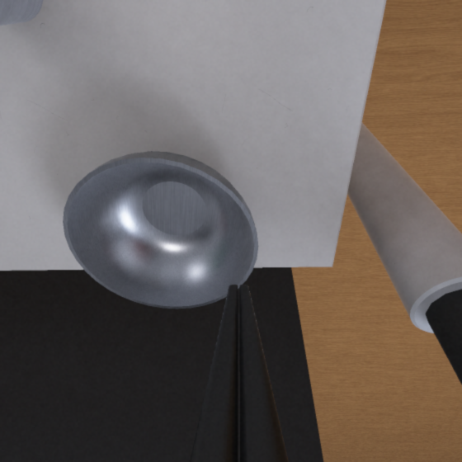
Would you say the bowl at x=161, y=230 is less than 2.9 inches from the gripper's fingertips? No.
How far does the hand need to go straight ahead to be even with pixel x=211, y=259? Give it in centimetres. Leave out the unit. 12.9
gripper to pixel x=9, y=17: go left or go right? left
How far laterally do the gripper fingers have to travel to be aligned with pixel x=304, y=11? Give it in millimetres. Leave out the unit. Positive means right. 37
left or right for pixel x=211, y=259 left
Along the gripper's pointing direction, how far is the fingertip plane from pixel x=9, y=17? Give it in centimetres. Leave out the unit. 11.9
